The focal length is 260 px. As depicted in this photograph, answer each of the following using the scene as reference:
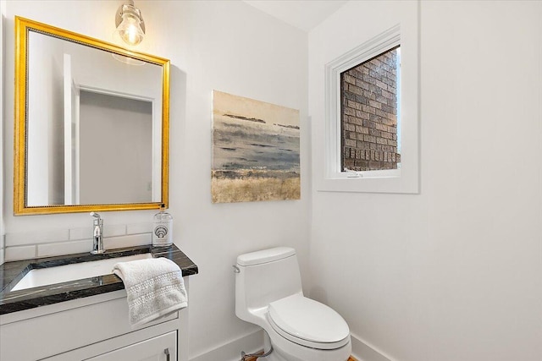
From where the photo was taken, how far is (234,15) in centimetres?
171

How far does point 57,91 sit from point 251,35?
1.21 m

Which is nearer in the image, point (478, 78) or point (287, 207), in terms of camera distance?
point (478, 78)

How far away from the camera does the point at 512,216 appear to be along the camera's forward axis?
1061 mm

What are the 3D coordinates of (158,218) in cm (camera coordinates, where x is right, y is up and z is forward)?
(-59, -20, 134)

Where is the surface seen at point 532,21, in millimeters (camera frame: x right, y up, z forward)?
(1036, 631, 1012)

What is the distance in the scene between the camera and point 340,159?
1954 millimetres

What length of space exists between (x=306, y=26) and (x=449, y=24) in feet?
3.49

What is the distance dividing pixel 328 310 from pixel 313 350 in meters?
0.32

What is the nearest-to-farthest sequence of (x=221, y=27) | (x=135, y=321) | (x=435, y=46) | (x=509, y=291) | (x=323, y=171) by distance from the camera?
(x=135, y=321), (x=509, y=291), (x=435, y=46), (x=221, y=27), (x=323, y=171)

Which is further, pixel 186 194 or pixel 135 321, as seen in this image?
pixel 186 194

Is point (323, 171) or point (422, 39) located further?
point (323, 171)

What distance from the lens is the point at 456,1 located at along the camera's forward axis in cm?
123

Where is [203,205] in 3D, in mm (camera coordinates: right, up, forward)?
(-416, -157, 1578)

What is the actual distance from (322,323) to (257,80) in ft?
5.16

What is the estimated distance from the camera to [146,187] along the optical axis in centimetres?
138

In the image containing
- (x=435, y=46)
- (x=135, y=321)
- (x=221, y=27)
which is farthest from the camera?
(x=221, y=27)

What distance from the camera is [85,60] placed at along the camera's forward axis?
4.04 feet

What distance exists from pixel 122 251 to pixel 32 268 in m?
0.32

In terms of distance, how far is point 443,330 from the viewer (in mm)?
1280

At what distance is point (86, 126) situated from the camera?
124 centimetres

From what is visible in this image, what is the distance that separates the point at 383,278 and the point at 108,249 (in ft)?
5.02

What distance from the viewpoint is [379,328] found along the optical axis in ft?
5.17
